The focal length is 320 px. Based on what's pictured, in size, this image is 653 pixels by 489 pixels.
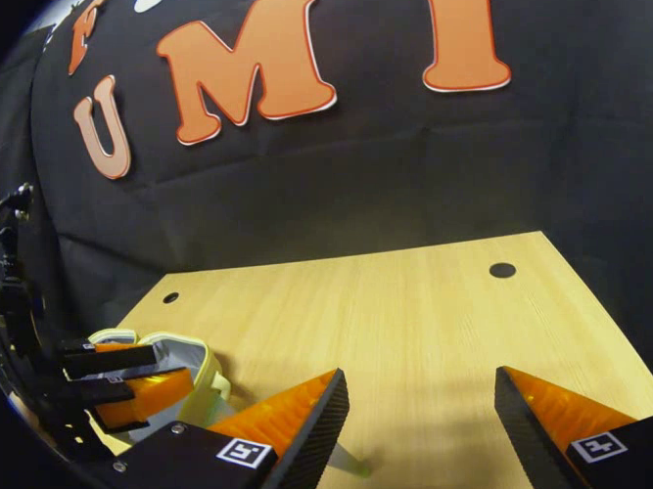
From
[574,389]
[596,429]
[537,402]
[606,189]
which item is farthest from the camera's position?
[606,189]

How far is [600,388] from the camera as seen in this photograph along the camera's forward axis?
0.246m

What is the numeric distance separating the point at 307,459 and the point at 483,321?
1.461ft

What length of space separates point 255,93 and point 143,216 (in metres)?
0.517

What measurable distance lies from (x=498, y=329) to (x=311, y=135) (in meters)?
0.506

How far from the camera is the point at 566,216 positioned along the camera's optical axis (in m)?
0.580

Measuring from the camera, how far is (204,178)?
673 millimetres

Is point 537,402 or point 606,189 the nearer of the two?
point 537,402

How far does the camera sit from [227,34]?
0.443 m

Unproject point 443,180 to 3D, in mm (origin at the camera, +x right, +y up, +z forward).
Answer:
(227, 146, 587)

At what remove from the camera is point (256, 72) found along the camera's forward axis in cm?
49.4

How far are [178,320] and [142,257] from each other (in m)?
0.367

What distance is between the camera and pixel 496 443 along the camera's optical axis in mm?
248

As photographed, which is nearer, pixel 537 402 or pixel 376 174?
pixel 537 402

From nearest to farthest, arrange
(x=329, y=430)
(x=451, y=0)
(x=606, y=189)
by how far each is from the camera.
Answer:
(x=329, y=430), (x=451, y=0), (x=606, y=189)

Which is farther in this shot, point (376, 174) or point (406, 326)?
point (376, 174)

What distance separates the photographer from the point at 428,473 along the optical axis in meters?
0.245

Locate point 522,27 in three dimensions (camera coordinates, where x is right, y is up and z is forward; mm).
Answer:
(299, 431, 340)

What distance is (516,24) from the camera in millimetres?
340

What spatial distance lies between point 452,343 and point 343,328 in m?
0.187

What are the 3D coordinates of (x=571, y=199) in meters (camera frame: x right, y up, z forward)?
(0.538, 0.117, 0.546)

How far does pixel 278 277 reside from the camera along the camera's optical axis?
2.453ft

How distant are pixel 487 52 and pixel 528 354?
0.562m
